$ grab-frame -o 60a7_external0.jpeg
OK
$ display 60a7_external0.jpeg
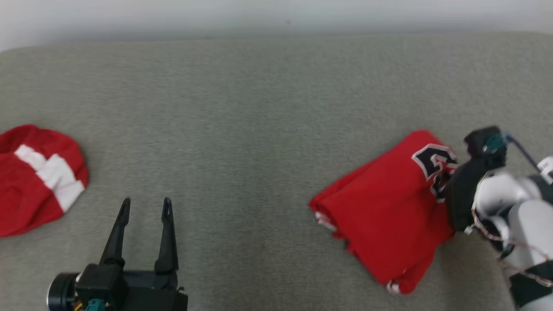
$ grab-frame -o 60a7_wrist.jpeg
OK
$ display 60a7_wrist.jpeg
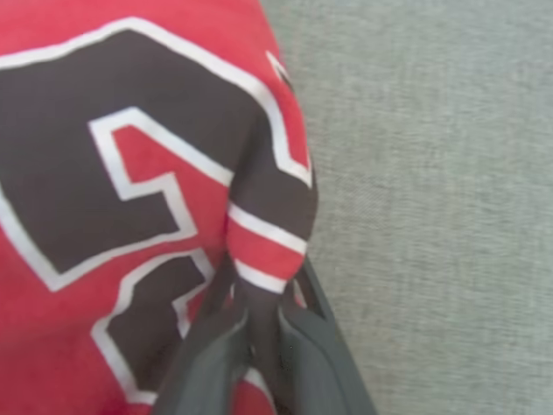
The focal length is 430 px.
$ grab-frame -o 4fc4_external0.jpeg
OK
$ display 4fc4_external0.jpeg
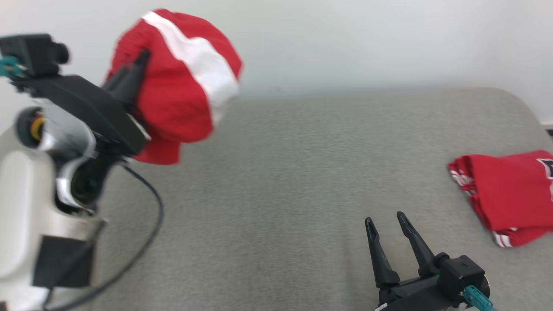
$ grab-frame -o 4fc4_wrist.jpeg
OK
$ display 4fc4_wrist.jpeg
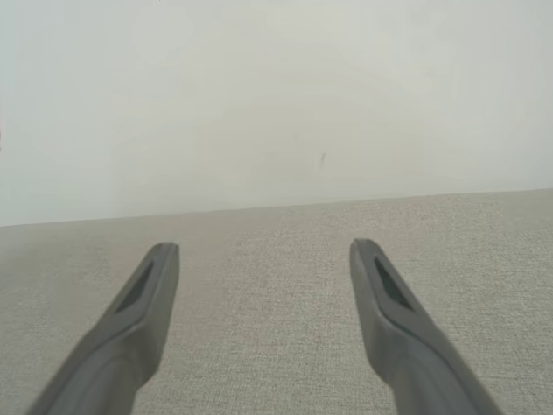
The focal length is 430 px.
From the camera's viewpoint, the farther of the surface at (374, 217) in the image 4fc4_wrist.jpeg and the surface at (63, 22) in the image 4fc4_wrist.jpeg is the surface at (63, 22) in the image 4fc4_wrist.jpeg.
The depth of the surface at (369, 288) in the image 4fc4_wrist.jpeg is 3.7in.
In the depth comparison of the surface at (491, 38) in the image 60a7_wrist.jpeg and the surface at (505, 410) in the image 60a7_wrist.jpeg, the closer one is the surface at (505, 410) in the image 60a7_wrist.jpeg.
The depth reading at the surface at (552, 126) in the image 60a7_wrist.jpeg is 5.9in.
